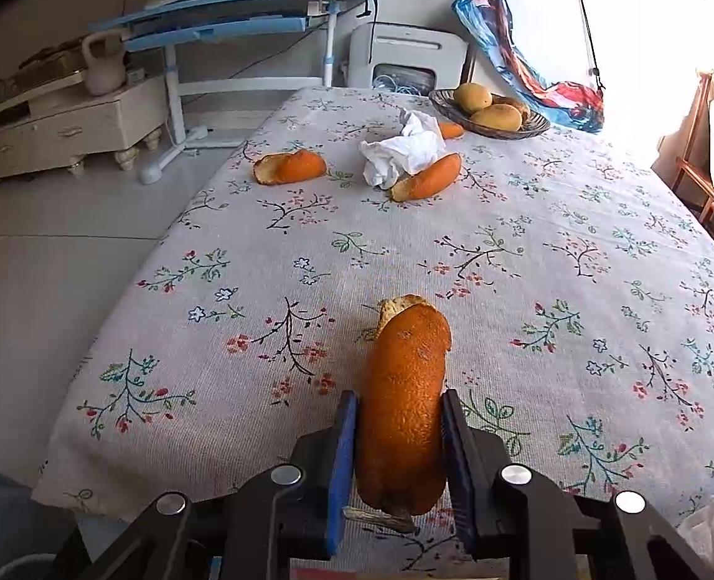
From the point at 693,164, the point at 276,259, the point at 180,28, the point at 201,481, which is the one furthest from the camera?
the point at 693,164

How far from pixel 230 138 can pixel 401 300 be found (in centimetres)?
143.3

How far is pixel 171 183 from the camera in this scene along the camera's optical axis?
114.2 centimetres

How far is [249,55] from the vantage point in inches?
47.78

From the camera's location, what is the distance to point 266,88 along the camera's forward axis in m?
1.157

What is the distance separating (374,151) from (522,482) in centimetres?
22.8

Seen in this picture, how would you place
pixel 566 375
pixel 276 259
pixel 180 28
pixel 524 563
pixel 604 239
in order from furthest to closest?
pixel 180 28
pixel 604 239
pixel 276 259
pixel 566 375
pixel 524 563

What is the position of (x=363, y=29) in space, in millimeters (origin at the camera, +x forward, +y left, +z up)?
(957, -1, 779)

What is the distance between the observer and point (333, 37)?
1.054 m

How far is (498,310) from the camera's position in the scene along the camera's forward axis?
7.48 inches

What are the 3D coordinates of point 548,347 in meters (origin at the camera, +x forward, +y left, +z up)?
(0.173, -0.095, -0.028)

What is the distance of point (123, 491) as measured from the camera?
0.387 feet

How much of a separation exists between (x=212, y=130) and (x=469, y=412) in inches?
63.74

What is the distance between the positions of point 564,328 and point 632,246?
0.467 feet

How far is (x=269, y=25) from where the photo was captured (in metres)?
0.780

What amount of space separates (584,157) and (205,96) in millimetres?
1455

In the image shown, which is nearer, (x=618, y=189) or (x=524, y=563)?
(x=524, y=563)

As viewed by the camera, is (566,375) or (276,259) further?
(276,259)

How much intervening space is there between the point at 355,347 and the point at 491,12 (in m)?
1.133

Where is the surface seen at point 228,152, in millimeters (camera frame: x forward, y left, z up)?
(1292, 477, 502)

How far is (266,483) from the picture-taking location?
74 millimetres

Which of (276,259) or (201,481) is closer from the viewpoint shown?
(201,481)

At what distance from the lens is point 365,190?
0.273 meters
